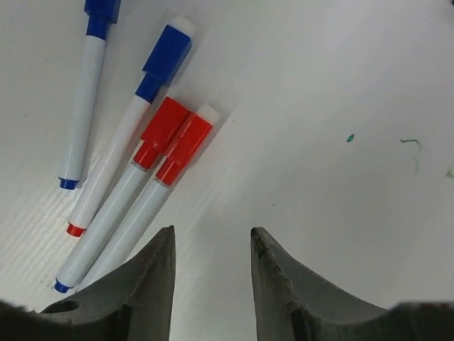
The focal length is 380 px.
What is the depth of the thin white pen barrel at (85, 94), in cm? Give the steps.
Actual size ≈ 6.8 cm
Opposite edges: (69, 179), (96, 37)
Size in pixels = sqrt((96 - 69)^2 + (179 - 37)^2) = 145 px
Depth = focal length * actual size / size in pixels = 380 * 6.8 / 145 = 17.8 cm
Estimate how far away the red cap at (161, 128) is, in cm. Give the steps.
Actual size ≈ 3.4 cm
Opposite edges: (138, 163), (179, 103)
Size in pixels = sqrt((179 - 138)^2 + (163 - 103)^2) = 73 px
Depth = focal length * actual size / size in pixels = 380 * 3.4 / 73 = 17.7 cm
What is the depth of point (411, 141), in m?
0.19
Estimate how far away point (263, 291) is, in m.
0.10
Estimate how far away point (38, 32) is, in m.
0.18
